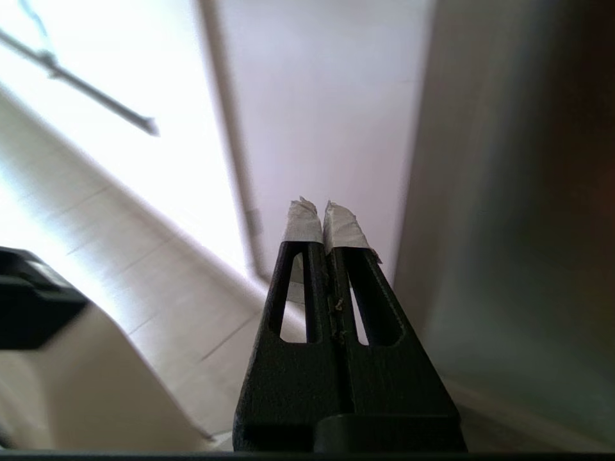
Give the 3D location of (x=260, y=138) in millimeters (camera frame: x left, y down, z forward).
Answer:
(118, -227, 1023)

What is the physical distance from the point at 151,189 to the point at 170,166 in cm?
36.0

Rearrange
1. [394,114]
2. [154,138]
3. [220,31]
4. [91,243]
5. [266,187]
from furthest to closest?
[91,243], [154,138], [266,187], [220,31], [394,114]

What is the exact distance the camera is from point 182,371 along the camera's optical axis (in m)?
1.415

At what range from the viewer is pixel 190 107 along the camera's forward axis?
111.6 centimetres

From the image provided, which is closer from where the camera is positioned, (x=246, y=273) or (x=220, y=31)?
(x=220, y=31)

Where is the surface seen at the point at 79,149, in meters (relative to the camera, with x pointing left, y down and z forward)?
(1.363, -0.484, 2.397)

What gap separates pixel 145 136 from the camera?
1496 mm

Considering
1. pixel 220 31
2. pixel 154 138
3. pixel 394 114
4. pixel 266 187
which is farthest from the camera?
pixel 154 138

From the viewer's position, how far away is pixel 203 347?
4.844 ft

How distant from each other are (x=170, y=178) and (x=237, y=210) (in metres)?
0.425

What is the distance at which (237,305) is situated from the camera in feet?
5.238

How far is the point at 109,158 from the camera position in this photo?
201.3 centimetres

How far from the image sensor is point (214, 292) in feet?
5.402

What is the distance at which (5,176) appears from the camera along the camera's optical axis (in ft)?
7.530

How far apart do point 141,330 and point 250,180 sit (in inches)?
31.02

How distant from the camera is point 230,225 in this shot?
138.5 centimetres

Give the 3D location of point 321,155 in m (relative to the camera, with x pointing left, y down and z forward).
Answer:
(-0.029, -0.160, 0.894)

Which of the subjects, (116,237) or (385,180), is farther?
(116,237)

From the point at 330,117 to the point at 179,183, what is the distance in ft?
2.842

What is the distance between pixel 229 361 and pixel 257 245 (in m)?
0.428

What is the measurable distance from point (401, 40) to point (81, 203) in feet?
6.459

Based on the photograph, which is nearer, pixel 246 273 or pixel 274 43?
pixel 274 43
